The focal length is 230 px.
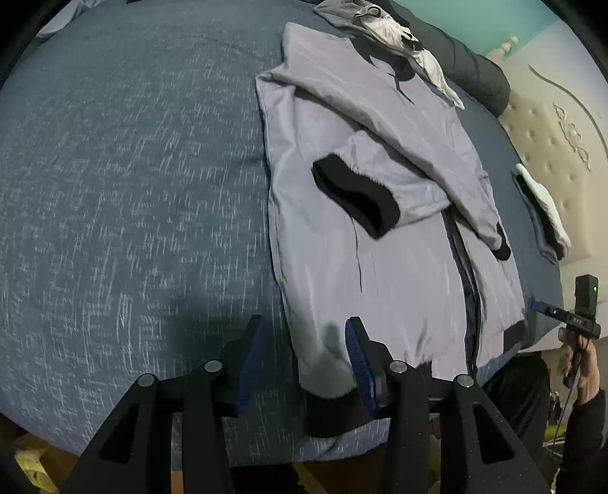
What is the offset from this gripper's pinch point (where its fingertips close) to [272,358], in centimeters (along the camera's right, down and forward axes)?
(-2.1, 2.9, 1.6)

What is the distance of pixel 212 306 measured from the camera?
0.461 feet

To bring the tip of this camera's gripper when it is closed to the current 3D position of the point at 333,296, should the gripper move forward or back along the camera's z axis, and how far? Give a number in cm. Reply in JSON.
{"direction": "forward", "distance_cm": 3.0}

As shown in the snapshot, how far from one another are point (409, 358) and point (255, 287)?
0.132 m

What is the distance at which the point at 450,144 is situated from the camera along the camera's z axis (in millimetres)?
390

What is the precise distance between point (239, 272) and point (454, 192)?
271mm

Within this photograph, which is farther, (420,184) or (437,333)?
(420,184)

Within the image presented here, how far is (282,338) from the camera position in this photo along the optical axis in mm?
153

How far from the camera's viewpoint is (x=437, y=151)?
10.21 inches

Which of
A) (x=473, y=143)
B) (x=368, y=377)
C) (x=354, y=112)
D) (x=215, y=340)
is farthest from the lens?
(x=473, y=143)

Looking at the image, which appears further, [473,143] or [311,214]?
[473,143]

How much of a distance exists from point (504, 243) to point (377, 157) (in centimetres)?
28.9

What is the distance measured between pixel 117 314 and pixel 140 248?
0.152 ft

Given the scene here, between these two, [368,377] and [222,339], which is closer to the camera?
[368,377]

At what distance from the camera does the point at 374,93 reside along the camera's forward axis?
25.1cm

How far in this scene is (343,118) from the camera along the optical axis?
0.237m

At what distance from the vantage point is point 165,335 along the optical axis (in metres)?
0.123

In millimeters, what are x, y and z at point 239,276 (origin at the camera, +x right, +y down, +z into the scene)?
(-43, 9, 153)

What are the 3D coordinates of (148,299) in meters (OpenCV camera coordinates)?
(-0.097, 0.024, 0.124)

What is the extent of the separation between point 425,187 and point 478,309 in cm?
16.3

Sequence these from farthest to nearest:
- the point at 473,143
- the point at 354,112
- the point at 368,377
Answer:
1. the point at 473,143
2. the point at 354,112
3. the point at 368,377

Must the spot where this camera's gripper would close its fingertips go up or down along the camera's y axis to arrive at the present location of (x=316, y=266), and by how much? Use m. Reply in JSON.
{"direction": "up", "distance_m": 0.032}

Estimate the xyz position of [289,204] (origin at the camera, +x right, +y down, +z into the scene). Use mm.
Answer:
(-11, -41, 167)

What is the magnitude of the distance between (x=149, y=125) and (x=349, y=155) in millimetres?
193

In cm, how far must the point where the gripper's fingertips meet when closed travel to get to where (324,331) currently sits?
2.5

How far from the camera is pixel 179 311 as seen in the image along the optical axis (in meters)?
0.131

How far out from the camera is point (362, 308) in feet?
0.548
